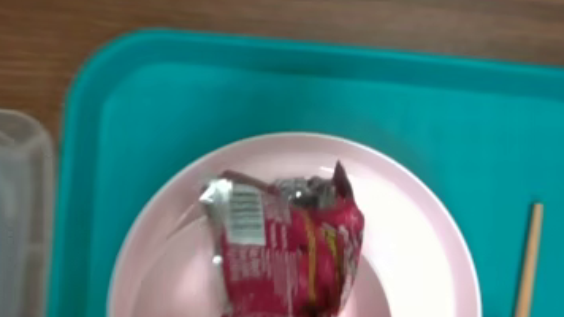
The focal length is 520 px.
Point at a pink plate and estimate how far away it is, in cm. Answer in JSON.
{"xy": [414, 301], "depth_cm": 26.4}
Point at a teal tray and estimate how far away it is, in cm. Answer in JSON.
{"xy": [512, 135], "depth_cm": 27.8}
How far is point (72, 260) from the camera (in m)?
0.266
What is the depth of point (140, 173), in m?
0.274
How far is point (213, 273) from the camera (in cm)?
26.6
